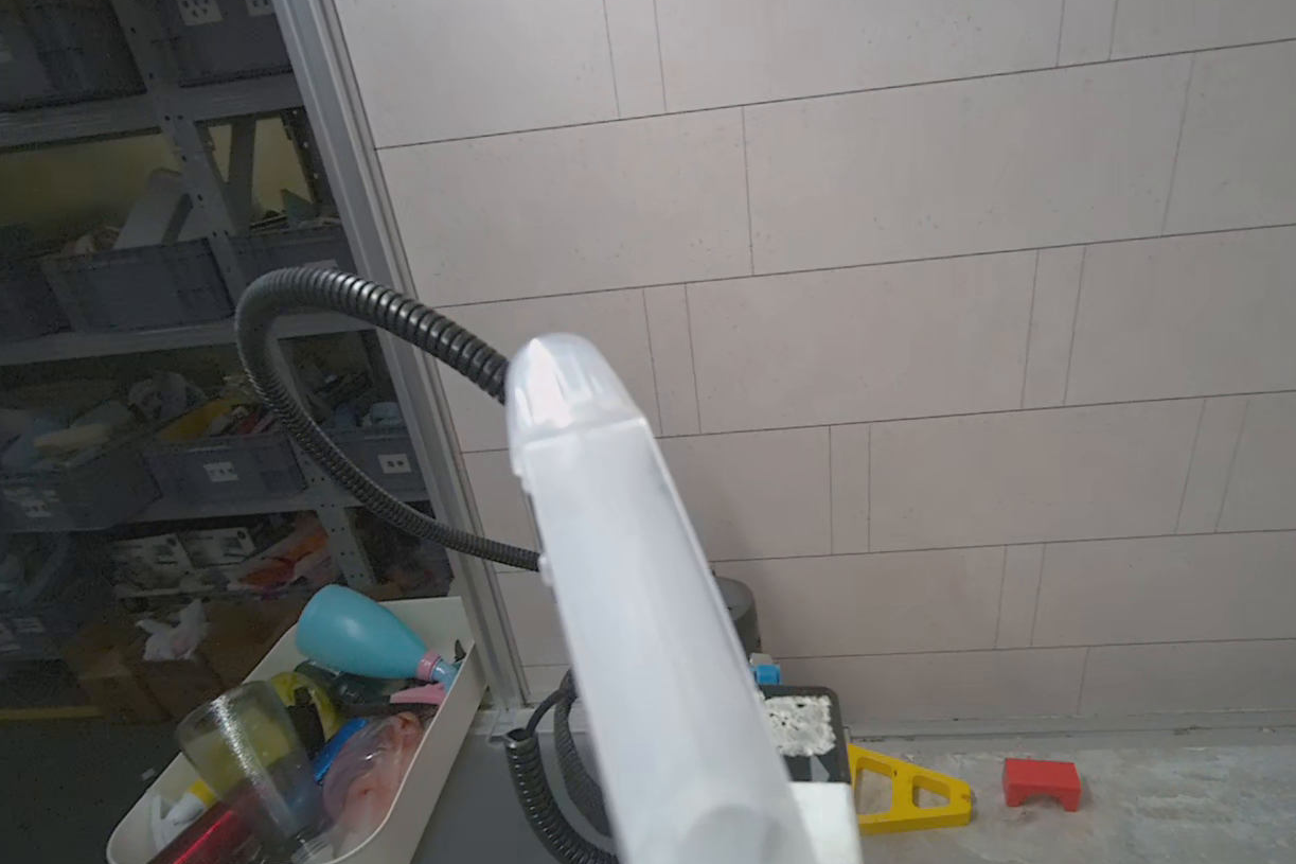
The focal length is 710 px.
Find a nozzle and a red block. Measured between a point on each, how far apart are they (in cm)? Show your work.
Nozzle: at (442, 670), depth ≈ 80.6 cm
Red block: at (1044, 782), depth ≈ 64.7 cm
Gap across the image ≈ 61.3 cm
Depth gap = 80.6 − 64.7 = 15.9 cm
Distance = √(gap across the image² + depth gap²) = √(61.3² + 15.9²) = 63.3 cm
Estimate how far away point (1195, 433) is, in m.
0.64
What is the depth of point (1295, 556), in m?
0.68
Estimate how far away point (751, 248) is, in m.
0.60
